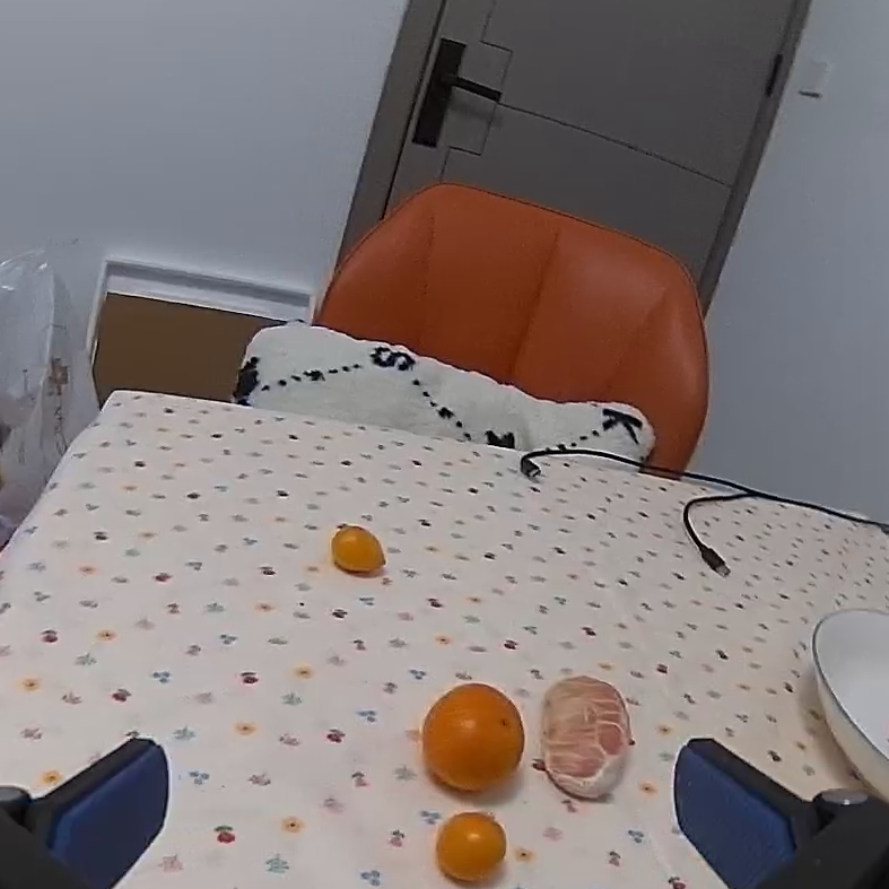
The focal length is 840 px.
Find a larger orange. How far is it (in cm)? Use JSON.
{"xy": [468, 730], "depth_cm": 31.4}
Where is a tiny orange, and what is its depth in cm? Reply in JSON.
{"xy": [468, 847], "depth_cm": 28.0}
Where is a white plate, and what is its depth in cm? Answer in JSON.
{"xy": [876, 663], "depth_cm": 47.9}
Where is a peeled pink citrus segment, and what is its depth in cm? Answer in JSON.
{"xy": [587, 740], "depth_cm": 35.2}
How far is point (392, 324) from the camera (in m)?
0.984
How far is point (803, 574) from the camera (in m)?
0.610
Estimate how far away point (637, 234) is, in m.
1.801
